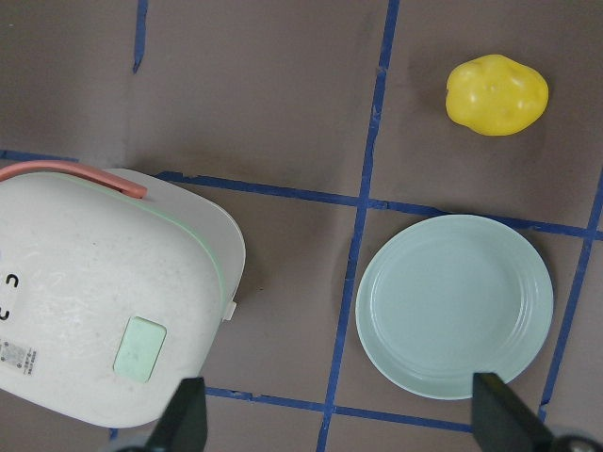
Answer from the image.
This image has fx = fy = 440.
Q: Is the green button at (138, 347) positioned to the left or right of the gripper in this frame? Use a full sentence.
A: The side of the gripper that the green button at (138, 347) is on is the left.
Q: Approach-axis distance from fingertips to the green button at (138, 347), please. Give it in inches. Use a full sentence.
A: The remaining forward travel before the fingers are even with the green button at (138, 347) is 5.1 inches.
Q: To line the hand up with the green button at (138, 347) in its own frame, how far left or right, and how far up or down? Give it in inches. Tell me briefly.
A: You'd move 4.8 inches to the left and 1.4 inches down.
